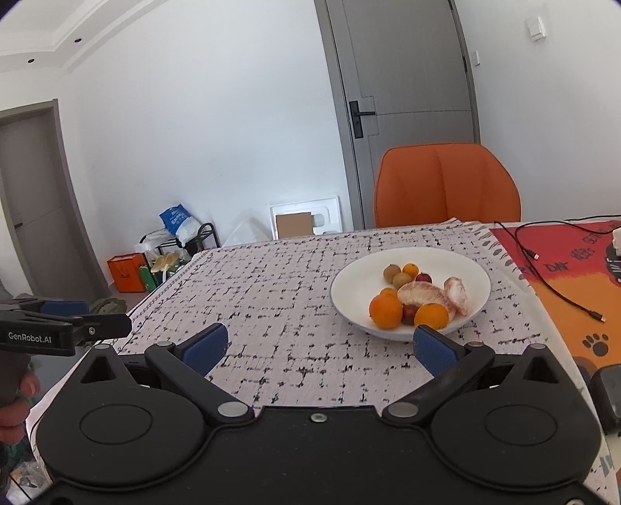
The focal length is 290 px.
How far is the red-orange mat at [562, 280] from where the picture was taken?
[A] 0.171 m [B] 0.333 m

[B] 0.333 m

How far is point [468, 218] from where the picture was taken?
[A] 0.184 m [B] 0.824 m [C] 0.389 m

[B] 0.824 m

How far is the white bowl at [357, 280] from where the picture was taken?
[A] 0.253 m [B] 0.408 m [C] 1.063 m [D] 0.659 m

[B] 0.408 m

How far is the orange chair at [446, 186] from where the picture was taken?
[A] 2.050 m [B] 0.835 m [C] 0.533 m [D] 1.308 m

[B] 0.835 m

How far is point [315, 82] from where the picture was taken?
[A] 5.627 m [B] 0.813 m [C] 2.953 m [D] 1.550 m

[D] 1.550 m

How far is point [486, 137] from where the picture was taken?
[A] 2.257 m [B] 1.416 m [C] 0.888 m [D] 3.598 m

[B] 1.416 m

